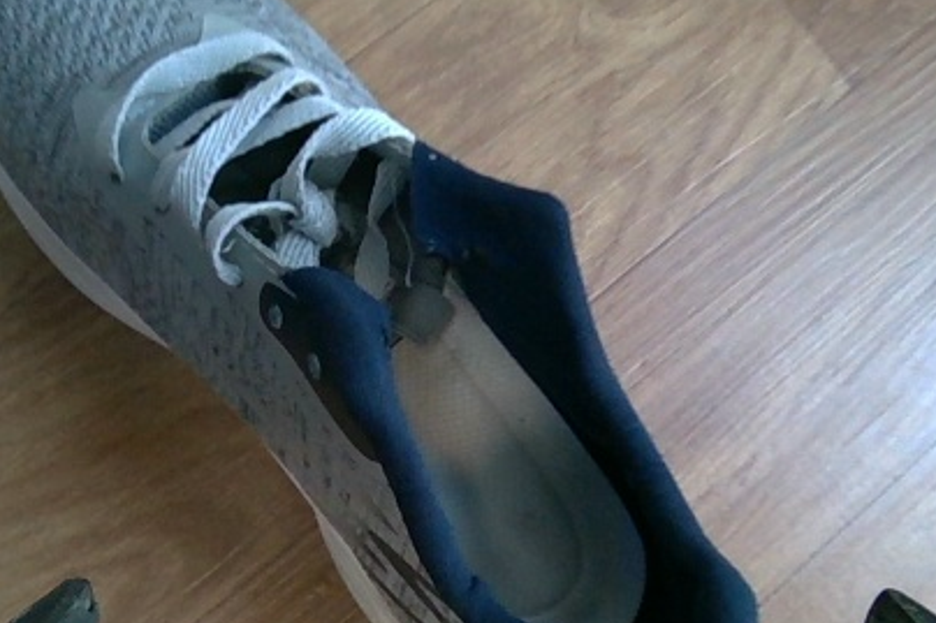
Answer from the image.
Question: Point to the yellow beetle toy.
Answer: Yellow beetle toy not found

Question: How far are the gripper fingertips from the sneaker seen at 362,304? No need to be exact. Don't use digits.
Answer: Eight centimetres

